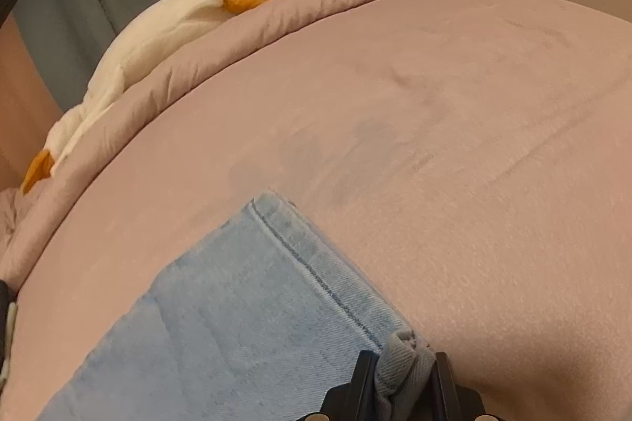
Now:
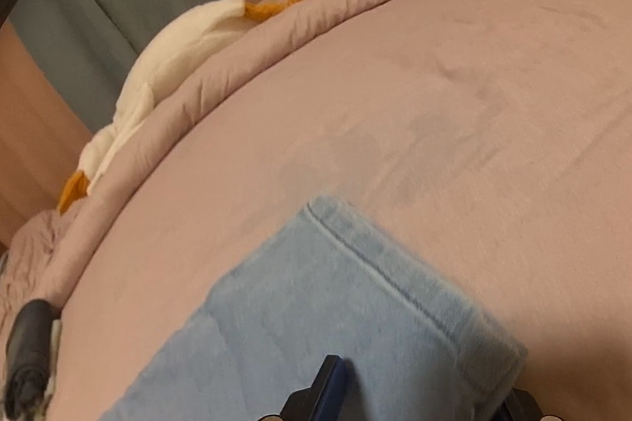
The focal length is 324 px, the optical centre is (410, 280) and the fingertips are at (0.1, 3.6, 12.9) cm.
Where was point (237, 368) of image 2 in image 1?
[176, 356]
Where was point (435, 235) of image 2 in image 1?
[363, 238]
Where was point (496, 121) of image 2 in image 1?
[436, 129]
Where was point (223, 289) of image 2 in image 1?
[168, 278]
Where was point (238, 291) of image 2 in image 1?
[181, 281]
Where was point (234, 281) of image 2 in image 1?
[179, 271]
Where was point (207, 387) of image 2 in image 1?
[149, 373]
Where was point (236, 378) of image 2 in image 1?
[174, 362]
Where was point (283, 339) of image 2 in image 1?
[219, 330]
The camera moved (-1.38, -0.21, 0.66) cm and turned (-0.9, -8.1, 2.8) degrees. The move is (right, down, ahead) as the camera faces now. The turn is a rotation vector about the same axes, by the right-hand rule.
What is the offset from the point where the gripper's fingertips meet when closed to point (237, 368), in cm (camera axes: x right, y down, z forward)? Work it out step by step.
In image 1: (176, 356)
Lens distortion: too large to triangulate
Depth ≈ 13.8 cm
Right of the camera ≈ -8.4 cm
Down from the camera ≈ 4.3 cm
From the fingertips = (right, down, depth) − fingertips = (-8.4, 4.3, 13.8) − (0.1, 3.6, 12.9) = (-8.5, 0.7, 0.9) cm
Would the fingertips close on that exact spot? no
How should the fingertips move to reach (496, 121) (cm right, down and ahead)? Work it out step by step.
In image 1: (436, 129)
Lens distortion: too large to triangulate
Depth ≈ 16.8 cm
Right of the camera ≈ 5.1 cm
Down from the camera ≈ -9.3 cm
From the fingertips = (right, down, depth) − fingertips = (5.1, -9.3, 16.8) − (0.1, 3.6, 12.9) = (5.0, -12.9, 3.9) cm
Would the fingertips close on that exact spot? no
